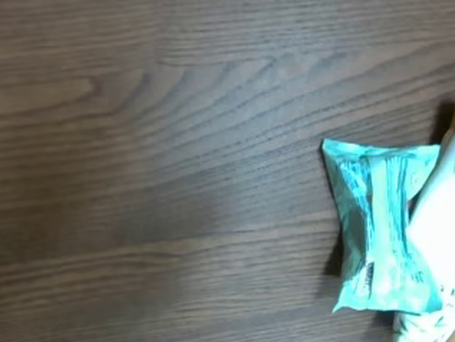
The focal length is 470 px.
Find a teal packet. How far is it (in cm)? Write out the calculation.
Pixel: (378, 176)
Edge pixels: (381, 148), (382, 309)
Apparent size = √((382 - 381)² + (309 - 148)²) = 161 px
Real size ≈ 11.9 cm
Depth = focal length × real size / apparent size = 470 × 11.9 / 161 = 34.7 cm
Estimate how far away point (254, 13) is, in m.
0.339
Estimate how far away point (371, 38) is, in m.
0.353
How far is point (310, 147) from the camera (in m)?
0.357
